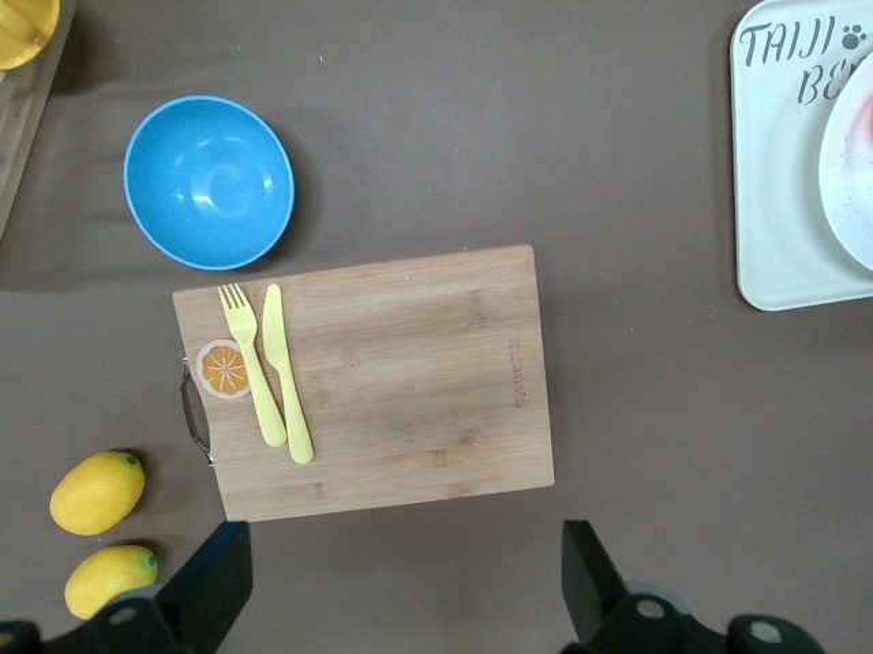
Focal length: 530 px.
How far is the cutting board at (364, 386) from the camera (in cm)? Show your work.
Real size ≈ 32.1 cm
Edge pixels: (204, 406), (543, 365)
Apparent size = √((543 - 204)² + (406 - 365)²) = 341 px
Depth = focal length × real size / apparent size = 530 × 32.1 / 341 = 49.9 cm
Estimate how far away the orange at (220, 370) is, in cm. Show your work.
Real size ≈ 5.6 cm
Edge pixels: (211, 341), (230, 398)
Apparent size = √((230 - 211)² + (398 - 341)²) = 60 px
Depth = focal length × real size / apparent size = 530 × 5.6 / 60 = 49.5 cm
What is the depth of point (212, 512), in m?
0.534
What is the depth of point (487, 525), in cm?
53.9
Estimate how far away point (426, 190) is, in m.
0.468
